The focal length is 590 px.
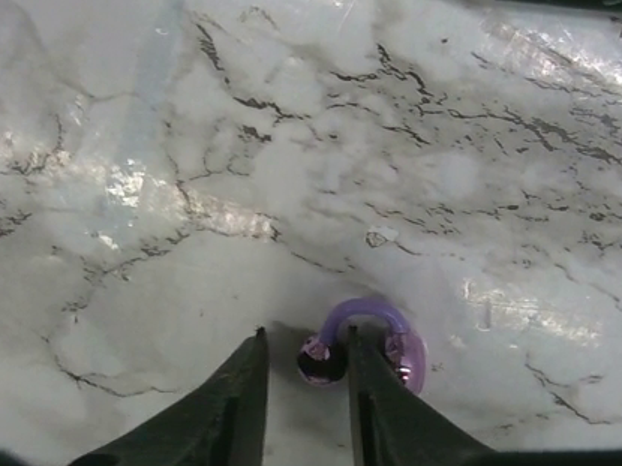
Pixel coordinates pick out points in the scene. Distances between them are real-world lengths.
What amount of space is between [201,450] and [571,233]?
0.098 meters

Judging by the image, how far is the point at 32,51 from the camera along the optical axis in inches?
5.44

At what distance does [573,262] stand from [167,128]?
100mm

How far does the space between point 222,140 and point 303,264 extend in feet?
0.115

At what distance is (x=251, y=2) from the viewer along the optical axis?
12.9 cm

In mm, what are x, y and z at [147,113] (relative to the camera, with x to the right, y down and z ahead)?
(-38, -27, 139)

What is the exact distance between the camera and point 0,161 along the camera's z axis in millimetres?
146

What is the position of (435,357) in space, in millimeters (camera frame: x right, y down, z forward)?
(32, 32, 147)

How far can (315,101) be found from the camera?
5.26 inches

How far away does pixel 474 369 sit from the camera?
14.7 centimetres

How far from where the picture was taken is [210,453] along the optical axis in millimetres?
81

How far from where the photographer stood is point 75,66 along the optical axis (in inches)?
5.43

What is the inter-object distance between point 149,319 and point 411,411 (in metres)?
0.084

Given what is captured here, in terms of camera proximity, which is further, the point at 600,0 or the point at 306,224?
the point at 306,224

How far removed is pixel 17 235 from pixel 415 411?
11.2 centimetres

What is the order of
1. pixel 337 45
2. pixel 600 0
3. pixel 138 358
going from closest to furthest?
pixel 600 0
pixel 337 45
pixel 138 358

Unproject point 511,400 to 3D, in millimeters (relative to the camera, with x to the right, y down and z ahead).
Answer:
(52, 44, 148)

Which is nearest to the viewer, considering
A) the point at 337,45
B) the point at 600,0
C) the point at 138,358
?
the point at 600,0

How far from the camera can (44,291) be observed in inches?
6.11

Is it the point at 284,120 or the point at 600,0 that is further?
the point at 284,120

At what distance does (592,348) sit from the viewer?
142 millimetres

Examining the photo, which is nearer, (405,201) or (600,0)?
(600,0)
